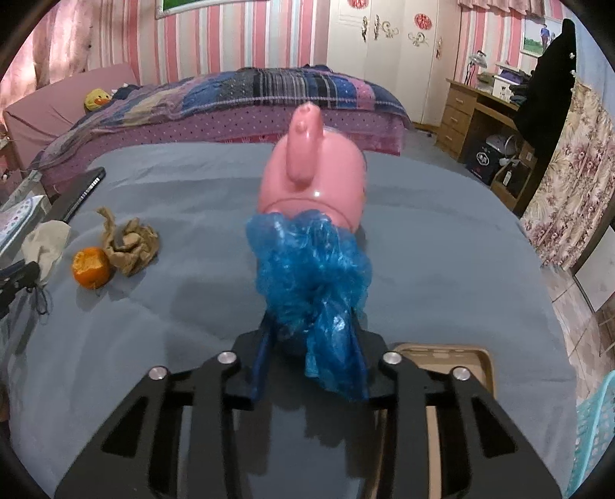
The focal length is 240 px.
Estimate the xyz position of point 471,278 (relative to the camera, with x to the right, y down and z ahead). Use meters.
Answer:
(0.133, 0.022, 0.159)

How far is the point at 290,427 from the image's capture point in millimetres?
93

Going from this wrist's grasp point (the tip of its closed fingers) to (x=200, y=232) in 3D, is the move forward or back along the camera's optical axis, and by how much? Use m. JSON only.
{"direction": "forward", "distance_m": 0.054}

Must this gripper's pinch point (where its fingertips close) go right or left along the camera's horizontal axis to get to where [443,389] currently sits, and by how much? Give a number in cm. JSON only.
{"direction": "right", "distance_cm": 4.5}

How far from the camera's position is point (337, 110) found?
2.889ft

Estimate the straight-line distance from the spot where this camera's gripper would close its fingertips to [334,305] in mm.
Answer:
35

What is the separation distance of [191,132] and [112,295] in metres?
0.947

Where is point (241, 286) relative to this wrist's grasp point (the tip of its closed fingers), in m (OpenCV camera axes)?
(-0.045, -0.014, 0.023)

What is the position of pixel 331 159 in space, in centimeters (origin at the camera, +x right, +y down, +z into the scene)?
(1.4, -5.7, 13.6)

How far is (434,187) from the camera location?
0.242m

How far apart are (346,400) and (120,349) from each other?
143 mm

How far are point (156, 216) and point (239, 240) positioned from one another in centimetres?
9.7

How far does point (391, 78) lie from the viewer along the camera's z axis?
73.70 inches

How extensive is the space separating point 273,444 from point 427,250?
0.175 m

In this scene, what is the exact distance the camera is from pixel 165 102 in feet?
2.464

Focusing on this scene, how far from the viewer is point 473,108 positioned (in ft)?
4.409

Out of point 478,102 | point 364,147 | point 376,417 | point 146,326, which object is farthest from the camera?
point 478,102

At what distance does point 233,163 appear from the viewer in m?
0.257

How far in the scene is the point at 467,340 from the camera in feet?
0.404

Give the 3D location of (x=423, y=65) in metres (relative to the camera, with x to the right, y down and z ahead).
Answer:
(1.262, -2.047, 1.743)

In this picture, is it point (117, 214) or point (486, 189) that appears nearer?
point (117, 214)

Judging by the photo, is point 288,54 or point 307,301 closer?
point 307,301

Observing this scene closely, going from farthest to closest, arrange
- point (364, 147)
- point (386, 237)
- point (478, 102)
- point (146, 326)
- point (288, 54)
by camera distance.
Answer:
point (288, 54), point (478, 102), point (364, 147), point (386, 237), point (146, 326)

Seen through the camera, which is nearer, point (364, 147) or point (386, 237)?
point (386, 237)

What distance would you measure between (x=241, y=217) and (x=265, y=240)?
9.7 cm

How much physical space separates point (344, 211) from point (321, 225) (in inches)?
1.35

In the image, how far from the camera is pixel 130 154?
11.57 inches
